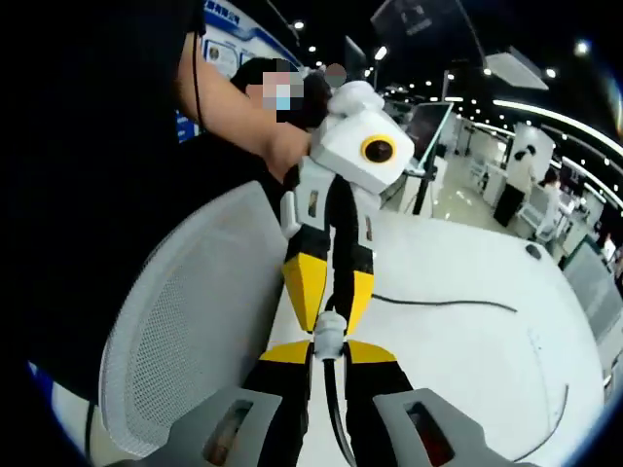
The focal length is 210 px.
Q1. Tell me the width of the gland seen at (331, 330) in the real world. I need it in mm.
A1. Approximately 17 millimeters

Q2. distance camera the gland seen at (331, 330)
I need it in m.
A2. Approximately 0.109 meters

